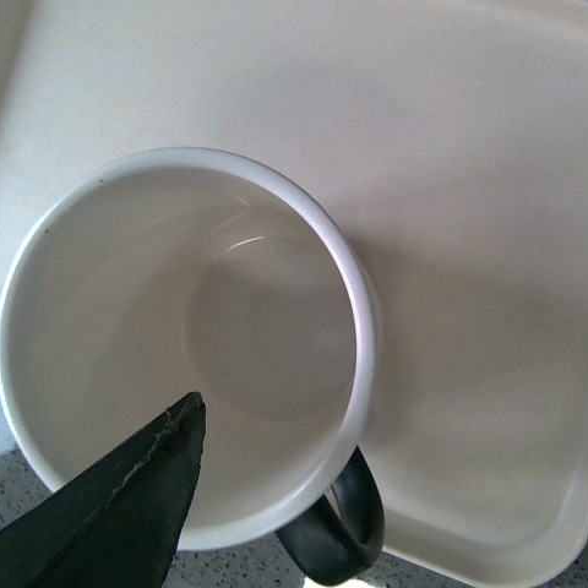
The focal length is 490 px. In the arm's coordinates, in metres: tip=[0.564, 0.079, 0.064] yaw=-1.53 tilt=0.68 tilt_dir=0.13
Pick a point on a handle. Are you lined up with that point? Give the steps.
Handle: at (333, 548)
Where the gripper would land if it went straight down: (404, 392)
Offset right in the picture ≈ -0.017 m
Offset up in the picture ≈ -0.036 m
Picture right, in the arm's axes = (cos(yaw), sin(yaw)) = (cos(-1.53), sin(-1.53)) = (0.041, -0.999)
Picture up, in the arm's axes = (-sin(yaw), cos(yaw)) = (0.999, 0.041)
Move = offset right × picture right + offset up × picture up = -0.017 × (0.041, -0.999) + (-0.036) × (0.999, 0.041) = (-0.037, 0.016) m
Goal = tip + move = (0.564, 0.079) + (-0.037, 0.016) = (0.527, 0.095) m
Distance to move = √((-0.037)² + 0.016²) = 0.040 m
Lined up (within 0.02 m)? 0.040 ≥ 0.02, so no
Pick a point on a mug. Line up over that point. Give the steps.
Mug: at (99, 317)
Where the gripper would land if it went straight down: (404, 392)
Offset right in the picture ≈ -0.089 m
Offset up in the picture ≈ 0.023 m
Picture right, in the arm's axes = (cos(yaw), sin(yaw)) = (cos(-1.53), sin(-1.53)) = (0.041, -0.999)
Picture up, in the arm's axes = (-sin(yaw), cos(yaw)) = (0.999, 0.041)
Move = offset right × picture right + offset up × picture up = -0.089 × (0.041, -0.999) + 0.023 × (0.999, 0.041) = (0.019, 0.090) m
Goal = tip + move = (0.564, 0.079) + (0.019, 0.090) = (0.583, 0.169) m
Distance to move = √(0.019² + 0.090²) = 0.092 m
Lined up before the move (within 0.02 m)? 0.092 ≥ 0.02, so no
